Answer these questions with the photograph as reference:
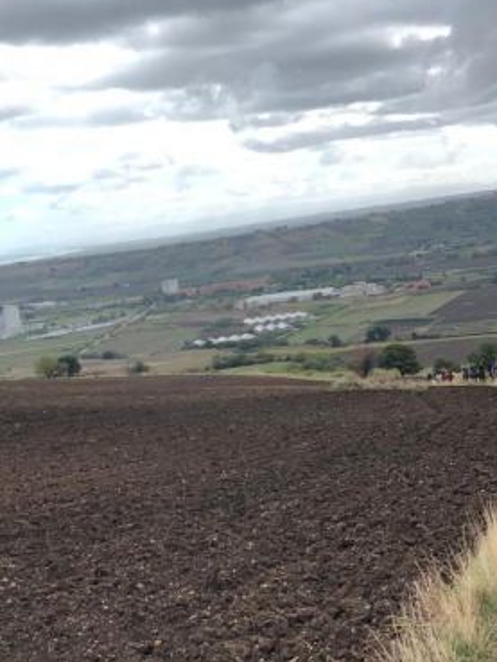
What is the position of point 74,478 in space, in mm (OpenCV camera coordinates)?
(-3379, 2876, 19933)

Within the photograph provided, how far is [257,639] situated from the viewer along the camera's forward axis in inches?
342

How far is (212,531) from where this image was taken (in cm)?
1389

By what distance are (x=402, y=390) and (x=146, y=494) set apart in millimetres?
25890

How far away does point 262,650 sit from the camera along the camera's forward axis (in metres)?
8.45

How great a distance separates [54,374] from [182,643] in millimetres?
63319

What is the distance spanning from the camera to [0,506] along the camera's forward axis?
53.9 ft

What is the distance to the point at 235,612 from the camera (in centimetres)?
960

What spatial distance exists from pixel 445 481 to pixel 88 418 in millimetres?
17100

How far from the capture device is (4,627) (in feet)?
30.8

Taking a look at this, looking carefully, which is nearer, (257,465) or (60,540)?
(60,540)

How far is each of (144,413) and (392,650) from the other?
87.7 ft

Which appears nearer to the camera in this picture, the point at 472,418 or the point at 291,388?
the point at 472,418

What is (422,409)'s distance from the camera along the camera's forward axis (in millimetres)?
31679

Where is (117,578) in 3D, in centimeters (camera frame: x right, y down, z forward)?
(-144, 273, 1129)

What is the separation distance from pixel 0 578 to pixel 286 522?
438 centimetres

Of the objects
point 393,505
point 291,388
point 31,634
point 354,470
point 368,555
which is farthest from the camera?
point 291,388

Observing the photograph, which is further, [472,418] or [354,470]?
[472,418]

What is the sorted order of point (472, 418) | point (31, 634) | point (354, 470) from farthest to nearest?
point (472, 418) → point (354, 470) → point (31, 634)

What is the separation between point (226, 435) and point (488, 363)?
27755mm

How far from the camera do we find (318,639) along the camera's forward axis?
8657 mm

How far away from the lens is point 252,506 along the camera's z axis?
15956 millimetres

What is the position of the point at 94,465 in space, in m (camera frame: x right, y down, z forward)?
(-3.32, 2.91, 22.07)
